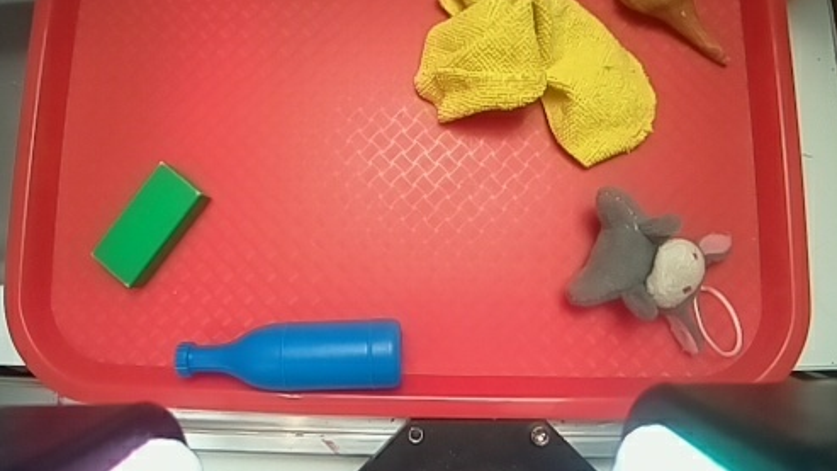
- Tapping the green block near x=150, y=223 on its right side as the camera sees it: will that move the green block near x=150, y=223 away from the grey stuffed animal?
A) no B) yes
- B
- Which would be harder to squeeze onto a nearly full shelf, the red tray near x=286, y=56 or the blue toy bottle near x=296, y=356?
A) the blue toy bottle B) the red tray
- B
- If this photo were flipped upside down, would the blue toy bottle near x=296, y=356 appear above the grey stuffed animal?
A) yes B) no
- A
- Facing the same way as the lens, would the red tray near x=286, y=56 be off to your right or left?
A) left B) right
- A
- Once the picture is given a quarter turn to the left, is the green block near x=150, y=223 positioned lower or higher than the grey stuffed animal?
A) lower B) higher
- A
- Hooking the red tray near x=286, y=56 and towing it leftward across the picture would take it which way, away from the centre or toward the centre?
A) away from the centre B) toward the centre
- A
